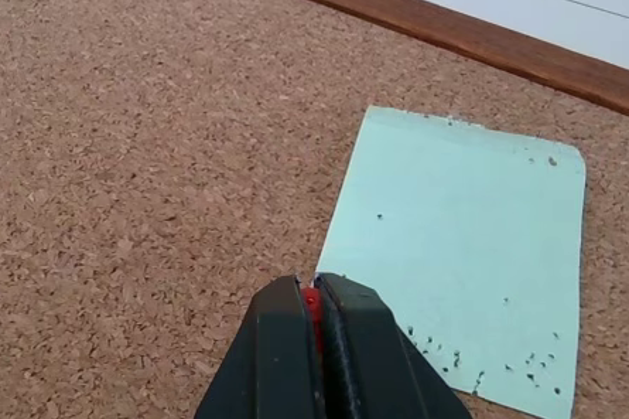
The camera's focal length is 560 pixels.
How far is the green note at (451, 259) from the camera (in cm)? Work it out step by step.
True span ≈ 5.2 cm
Edge pixels: (327, 232), (579, 287)
Span in the image = √((579 - 327)² + (287 - 232)²) = 258 px
Distance = focal length · true span / span in the image = 560 · 5.2 / 258 = 11.3 cm
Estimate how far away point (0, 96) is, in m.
0.144
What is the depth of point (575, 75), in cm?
15.3
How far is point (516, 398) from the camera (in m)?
0.098
